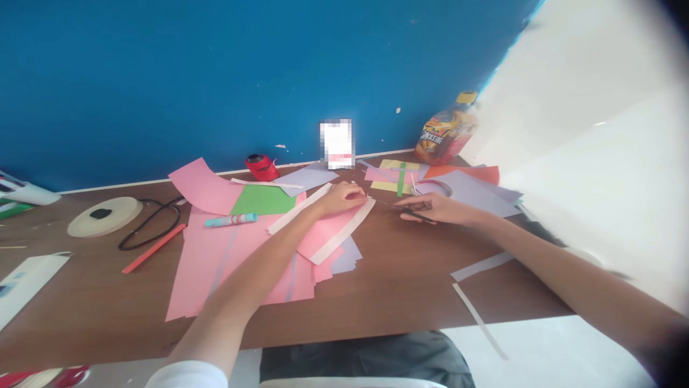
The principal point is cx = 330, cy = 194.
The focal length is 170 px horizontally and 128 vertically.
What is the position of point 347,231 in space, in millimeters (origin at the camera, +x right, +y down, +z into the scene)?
(35, 101, 345)

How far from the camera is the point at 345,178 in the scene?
1.525 feet

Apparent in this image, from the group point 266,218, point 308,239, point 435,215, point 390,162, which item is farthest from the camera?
point 390,162

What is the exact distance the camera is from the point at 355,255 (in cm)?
31.2

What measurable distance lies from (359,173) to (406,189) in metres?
0.134

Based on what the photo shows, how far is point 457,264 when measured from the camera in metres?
0.284

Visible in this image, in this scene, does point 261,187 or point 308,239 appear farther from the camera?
point 261,187

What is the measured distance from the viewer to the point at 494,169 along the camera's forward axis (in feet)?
1.261

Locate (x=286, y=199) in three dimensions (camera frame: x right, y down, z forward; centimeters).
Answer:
(-11.0, 1.9, 42.4)

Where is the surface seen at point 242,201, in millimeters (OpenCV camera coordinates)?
(-223, 28, 429)

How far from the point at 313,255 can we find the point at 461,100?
485 mm

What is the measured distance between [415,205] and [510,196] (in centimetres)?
20.5

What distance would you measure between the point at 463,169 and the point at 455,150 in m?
0.071

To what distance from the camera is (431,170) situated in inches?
17.51

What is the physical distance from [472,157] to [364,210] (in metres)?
0.342

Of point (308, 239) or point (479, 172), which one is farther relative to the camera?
point (479, 172)

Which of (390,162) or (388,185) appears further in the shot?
(390,162)

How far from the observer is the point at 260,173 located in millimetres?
438

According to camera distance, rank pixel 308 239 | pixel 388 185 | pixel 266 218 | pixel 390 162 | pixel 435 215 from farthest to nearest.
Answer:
pixel 390 162, pixel 388 185, pixel 266 218, pixel 308 239, pixel 435 215

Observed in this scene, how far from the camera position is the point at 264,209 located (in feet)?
1.331

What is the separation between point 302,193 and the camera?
1.421 ft

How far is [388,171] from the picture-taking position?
1.519ft

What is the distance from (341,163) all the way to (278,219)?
24.8cm
